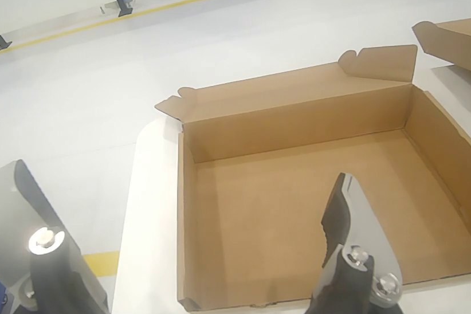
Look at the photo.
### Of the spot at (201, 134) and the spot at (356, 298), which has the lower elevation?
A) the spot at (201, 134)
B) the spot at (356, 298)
A

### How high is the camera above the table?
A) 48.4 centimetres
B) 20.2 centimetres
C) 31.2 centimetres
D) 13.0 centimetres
C

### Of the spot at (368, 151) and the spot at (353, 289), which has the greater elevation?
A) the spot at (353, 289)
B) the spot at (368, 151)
A

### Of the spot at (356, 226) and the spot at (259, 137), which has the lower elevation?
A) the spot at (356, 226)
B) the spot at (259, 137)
B

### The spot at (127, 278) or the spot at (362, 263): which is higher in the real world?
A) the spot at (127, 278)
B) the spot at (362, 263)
B

